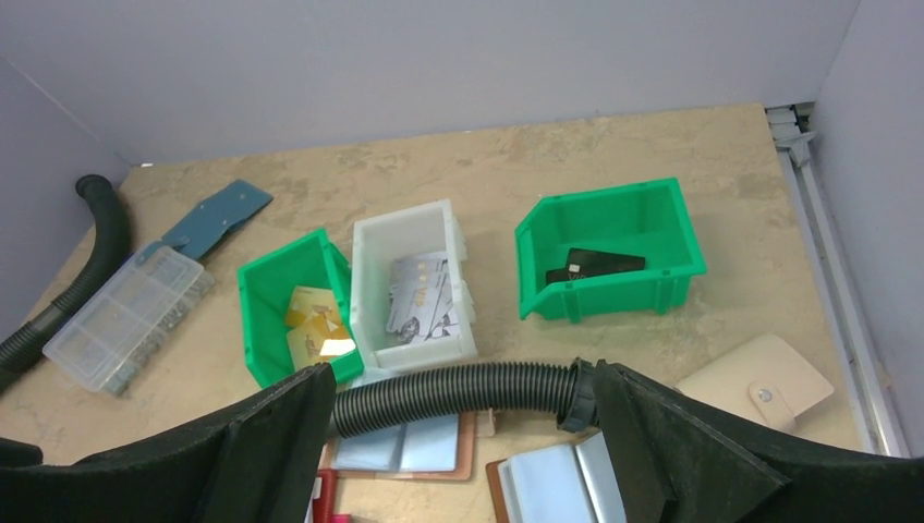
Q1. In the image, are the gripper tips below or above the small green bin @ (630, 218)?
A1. Below.

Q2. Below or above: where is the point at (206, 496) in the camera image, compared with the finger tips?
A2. Below.

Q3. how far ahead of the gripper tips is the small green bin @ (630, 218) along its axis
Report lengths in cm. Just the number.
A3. 35

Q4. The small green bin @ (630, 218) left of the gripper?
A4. No.

